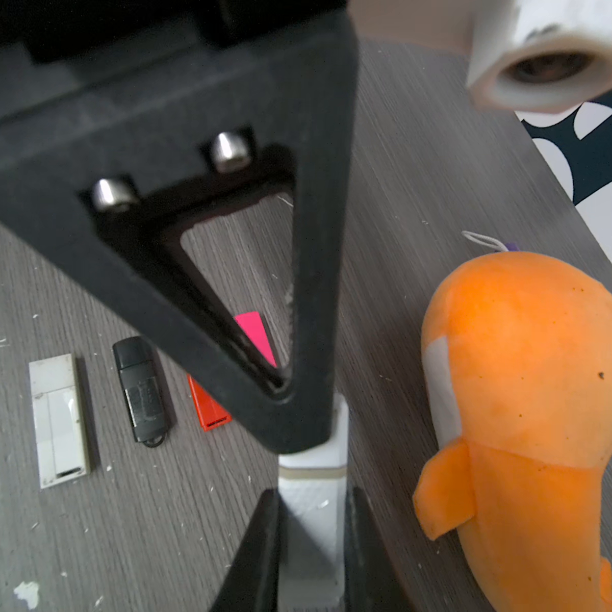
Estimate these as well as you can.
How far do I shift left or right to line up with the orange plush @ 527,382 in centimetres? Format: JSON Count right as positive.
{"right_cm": 9.8}

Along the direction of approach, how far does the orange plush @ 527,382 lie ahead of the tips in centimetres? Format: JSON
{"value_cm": 6.8}

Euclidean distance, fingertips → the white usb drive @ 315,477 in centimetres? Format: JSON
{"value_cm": 1.2}

